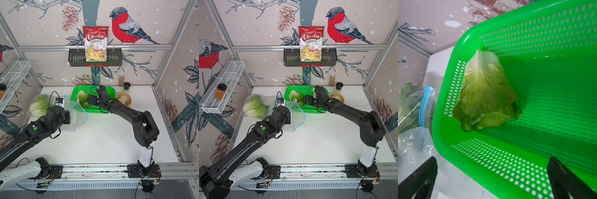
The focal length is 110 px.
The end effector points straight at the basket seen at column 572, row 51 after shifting 155 mm to the right and 67 mm up.
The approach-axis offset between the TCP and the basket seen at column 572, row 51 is 168 mm.
